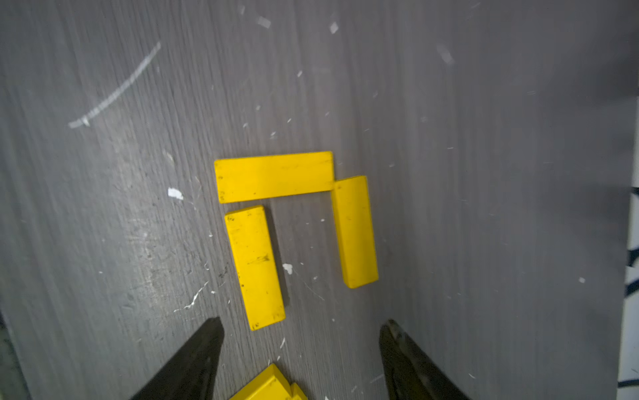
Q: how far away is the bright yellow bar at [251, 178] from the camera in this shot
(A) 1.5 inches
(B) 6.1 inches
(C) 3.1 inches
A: B
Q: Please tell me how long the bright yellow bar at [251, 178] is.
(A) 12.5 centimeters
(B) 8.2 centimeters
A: B
